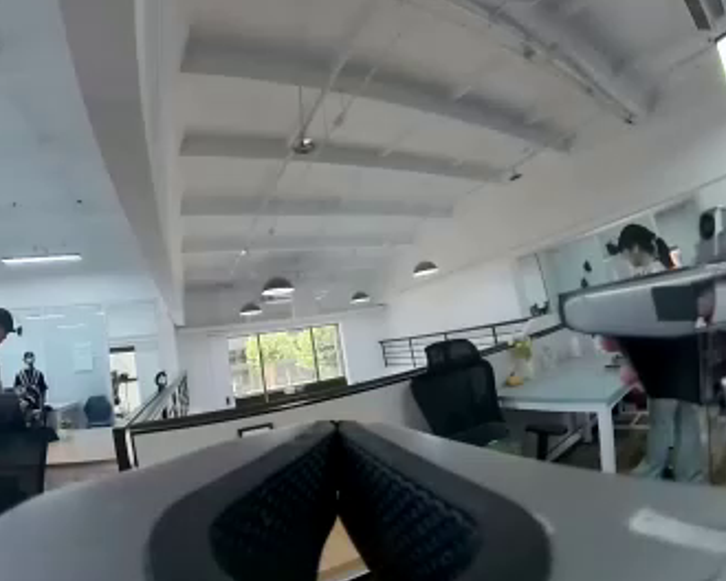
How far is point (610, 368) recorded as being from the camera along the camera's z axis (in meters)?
1.86

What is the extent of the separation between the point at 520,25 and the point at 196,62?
9.091ft

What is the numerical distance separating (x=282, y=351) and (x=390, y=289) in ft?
8.79

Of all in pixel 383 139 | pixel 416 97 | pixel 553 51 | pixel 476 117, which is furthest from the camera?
pixel 383 139

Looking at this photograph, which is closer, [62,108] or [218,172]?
[62,108]

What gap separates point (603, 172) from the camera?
478.0 cm

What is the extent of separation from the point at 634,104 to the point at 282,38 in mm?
4616

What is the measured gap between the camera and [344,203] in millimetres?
5968

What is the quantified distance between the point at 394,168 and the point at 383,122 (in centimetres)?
99.9

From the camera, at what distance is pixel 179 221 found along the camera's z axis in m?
4.94

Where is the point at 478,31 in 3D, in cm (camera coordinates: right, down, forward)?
(99.4, -212.8, 224.2)

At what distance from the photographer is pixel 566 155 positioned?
200.25 inches

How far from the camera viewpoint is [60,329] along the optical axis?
4.25m

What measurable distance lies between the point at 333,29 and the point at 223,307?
556.2 cm

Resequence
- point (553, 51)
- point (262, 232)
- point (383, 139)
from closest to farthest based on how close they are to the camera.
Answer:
point (553, 51)
point (383, 139)
point (262, 232)

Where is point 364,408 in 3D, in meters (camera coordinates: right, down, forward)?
(0.009, 0.593, 1.631)

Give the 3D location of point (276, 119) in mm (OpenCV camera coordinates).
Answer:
(-1017, -2019, 3550)

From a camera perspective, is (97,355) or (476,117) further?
(97,355)

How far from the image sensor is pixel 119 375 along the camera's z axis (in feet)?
16.32

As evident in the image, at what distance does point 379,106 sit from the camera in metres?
3.64

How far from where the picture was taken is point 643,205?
4.42 meters

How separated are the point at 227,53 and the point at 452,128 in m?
3.20

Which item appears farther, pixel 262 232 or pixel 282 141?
pixel 262 232
